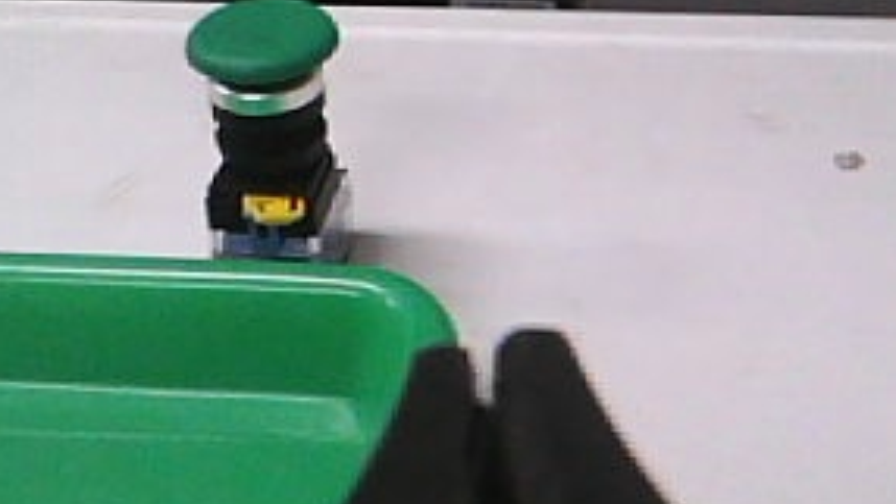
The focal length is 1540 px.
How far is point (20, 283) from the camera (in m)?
0.382
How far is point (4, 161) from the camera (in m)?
0.481
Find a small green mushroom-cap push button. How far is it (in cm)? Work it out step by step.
Position in the image: (258, 42)
Edges: (189, 43), (336, 43)
Apparent span = 336 - 189 = 147 px
Actual span: about 3.6 cm
Distance = focal length * actual span / apparent span = 1540 * 3.6 / 147 = 37.7 cm
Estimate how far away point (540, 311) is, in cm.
40.5
